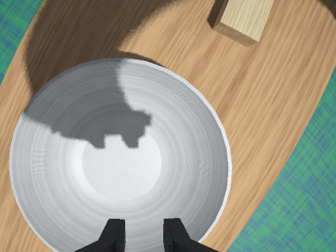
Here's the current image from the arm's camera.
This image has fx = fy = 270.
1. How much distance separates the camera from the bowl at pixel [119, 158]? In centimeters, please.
26.5 cm.
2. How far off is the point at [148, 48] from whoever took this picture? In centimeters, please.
26.0 cm.
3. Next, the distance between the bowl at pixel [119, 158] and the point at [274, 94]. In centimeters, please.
17.4 cm.
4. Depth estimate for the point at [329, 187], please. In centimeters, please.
29.5 cm.
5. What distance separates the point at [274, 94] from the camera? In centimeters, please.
27.5 cm.
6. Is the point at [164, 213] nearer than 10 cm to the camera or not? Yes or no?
No.
